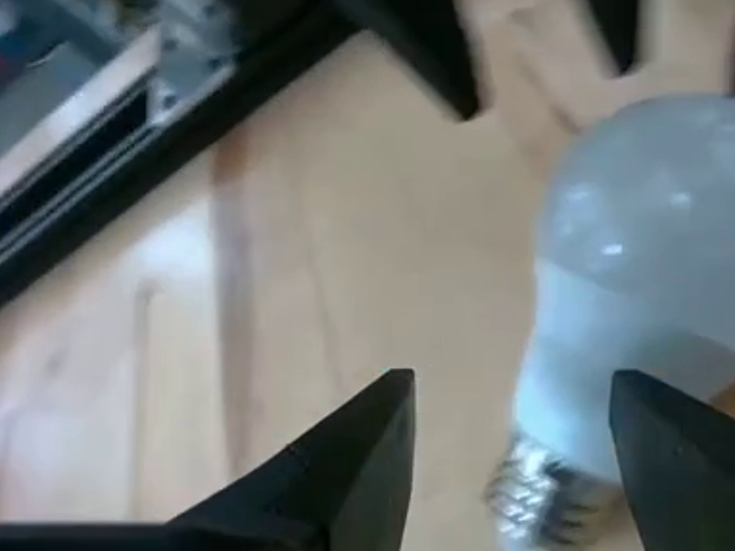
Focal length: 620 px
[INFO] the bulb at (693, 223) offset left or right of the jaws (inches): 1 right
